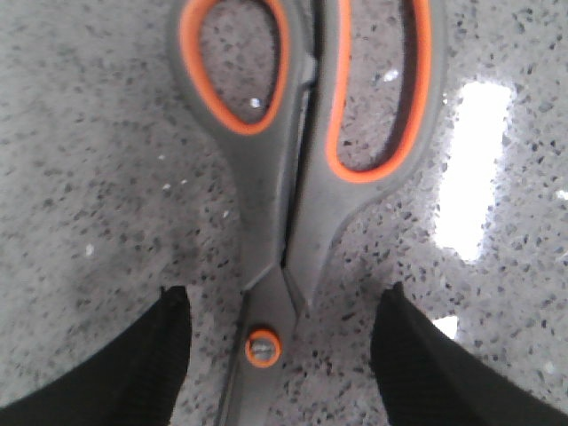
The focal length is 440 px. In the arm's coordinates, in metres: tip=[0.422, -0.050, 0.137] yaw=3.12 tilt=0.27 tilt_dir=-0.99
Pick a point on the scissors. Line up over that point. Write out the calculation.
Scissors: pixel (284, 205)
Going straight down, the gripper lands at: (287, 306)
Error right in the picture ≈ -0.002 m
Error up in the picture ≈ 0.029 m
Picture right, in the arm's axes = (cos(yaw), sin(yaw)) = (cos(3.12), sin(3.12)) = (-1.000, 0.022)
Picture up, in the arm's axes = (-sin(yaw), cos(yaw)) = (-0.022, -1.000)
Move = error right × picture right + error up × picture up = -0.002 × (-1.000, 0.022) + 0.029 × (-0.022, -1.000) = (0.001, -0.029) m
New position = tip + move = (0.422, -0.050) + (0.001, -0.029) = (0.423, -0.079) m
Distance to move = √(0.001² + (-0.029)²) = 0.029 m
Lined up to begin with (within 0.02 m)? 0.029 ≥ 0.02, so no
